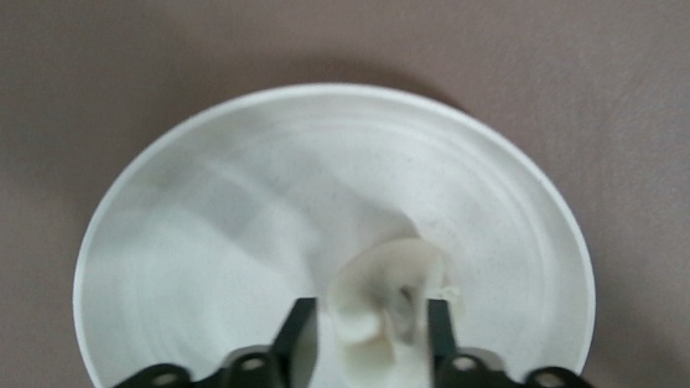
**In the direction the gripper is pointing, how far off is the bun? (Unit: inches)**
~0.5 in

**how much sideways and how much vertical for the gripper to target the plate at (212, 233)
(Unit: inches)**
left by 2.5 in; up by 1.3 in

**What advance is still needed to bring the fingertips level with the plate? (Unit: inches)**
~1.0 in

**Gripper pointing at the bun with under 1.5 in of offset from its axis? Answer yes or no.**
yes

